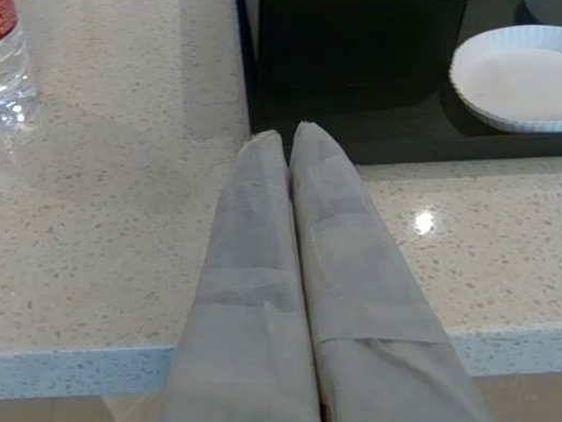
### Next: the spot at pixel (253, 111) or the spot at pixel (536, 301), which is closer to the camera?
The spot at pixel (536, 301)

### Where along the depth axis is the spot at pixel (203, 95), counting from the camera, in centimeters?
43.1cm

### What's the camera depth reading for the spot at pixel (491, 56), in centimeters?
44.7cm

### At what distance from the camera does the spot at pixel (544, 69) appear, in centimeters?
44.0cm

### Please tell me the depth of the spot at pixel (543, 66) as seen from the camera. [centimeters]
44.2cm

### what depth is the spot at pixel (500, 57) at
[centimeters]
44.8cm

